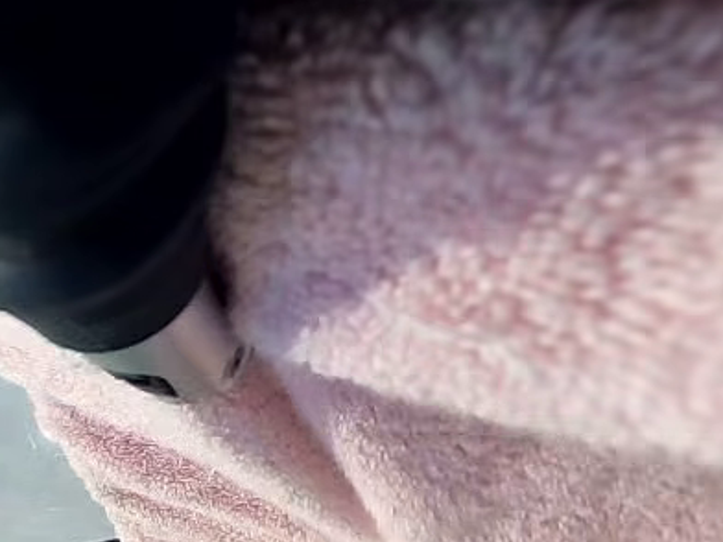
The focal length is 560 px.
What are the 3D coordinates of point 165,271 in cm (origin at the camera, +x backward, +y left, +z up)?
(-7.9, 2.9, 0.0)

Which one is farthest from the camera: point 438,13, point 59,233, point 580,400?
point 580,400

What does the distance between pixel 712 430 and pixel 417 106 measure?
0.072m

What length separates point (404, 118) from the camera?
8.4cm

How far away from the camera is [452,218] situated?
0.090m

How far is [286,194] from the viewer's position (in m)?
0.092

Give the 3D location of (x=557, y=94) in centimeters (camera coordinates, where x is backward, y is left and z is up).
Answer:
(-8.1, -2.6, 2.3)

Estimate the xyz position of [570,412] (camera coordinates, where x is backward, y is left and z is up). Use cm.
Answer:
(-10.5, -3.7, -2.5)

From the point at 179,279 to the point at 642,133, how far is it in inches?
2.67

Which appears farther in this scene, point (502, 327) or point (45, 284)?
point (502, 327)

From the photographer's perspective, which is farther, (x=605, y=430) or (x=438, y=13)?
(x=605, y=430)

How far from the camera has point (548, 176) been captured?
8.6 cm

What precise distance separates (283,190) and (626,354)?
0.061 meters

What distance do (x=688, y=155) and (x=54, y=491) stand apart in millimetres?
309

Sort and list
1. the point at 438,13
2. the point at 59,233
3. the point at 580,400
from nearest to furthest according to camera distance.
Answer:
the point at 59,233, the point at 438,13, the point at 580,400

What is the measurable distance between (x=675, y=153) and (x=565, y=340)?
32 mm

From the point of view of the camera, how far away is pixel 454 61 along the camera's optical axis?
3.16 inches

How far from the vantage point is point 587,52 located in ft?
0.260

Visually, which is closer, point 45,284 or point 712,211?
point 45,284

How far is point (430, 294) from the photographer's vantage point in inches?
3.83

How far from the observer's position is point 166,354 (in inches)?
3.57

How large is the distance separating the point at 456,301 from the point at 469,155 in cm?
2.5

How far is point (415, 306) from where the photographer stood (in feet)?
0.325
